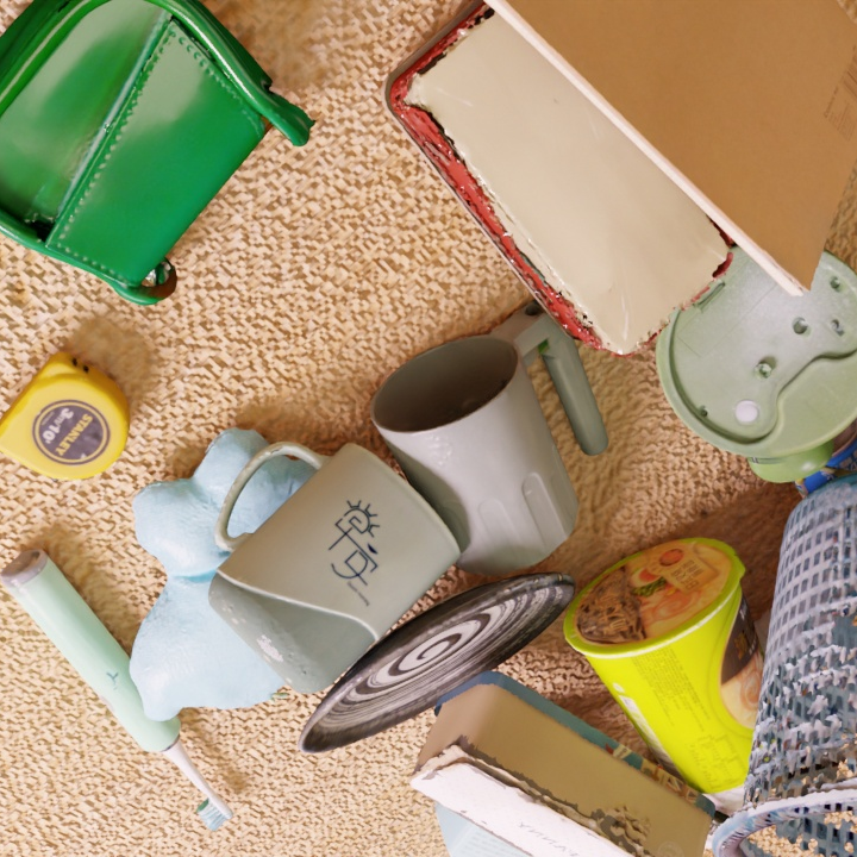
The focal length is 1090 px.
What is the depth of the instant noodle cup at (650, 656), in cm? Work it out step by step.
Opposite edges: (717, 539), (717, 803)
Actual span ~ 15.8 cm
Apparent span = 803 - 539 = 264 px
Distance = focal length * actual span / apparent span = 1090 * 15.8 / 264 = 65.2 cm
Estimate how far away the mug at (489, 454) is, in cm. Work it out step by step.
Opposite edges: (431, 347), (555, 551)
Actual span ~ 12.9 cm
Apparent span = sqrt((555 - 431)**2 + (551 - 347)**2) = 239 px
Distance = focal length * actual span / apparent span = 1090 * 12.9 / 239 = 58.8 cm
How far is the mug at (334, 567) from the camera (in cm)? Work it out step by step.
Opposite edges: (232, 630), (393, 470)
Actual span ~ 11.5 cm
Apparent span = sqrt((393 - 232)**2 + (630 - 470)**2) = 227 px
Distance = focal length * actual span / apparent span = 1090 * 11.5 / 227 = 55.2 cm
